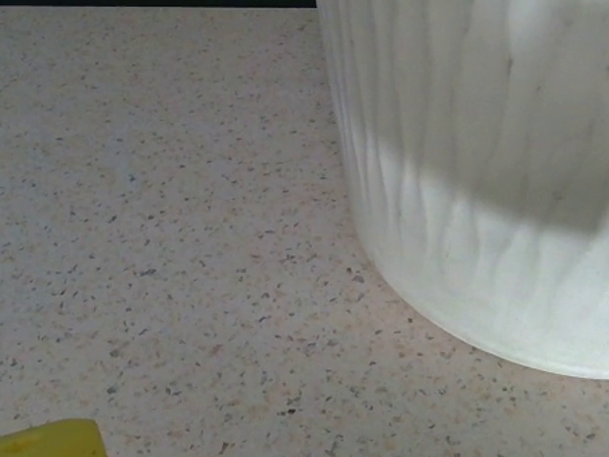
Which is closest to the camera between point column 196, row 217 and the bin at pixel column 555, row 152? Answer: The bin at pixel column 555, row 152 is nearer.
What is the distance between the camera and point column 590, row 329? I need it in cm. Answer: That's 16.3 cm.
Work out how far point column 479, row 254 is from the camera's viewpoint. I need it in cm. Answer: It's about 16.1 cm away.
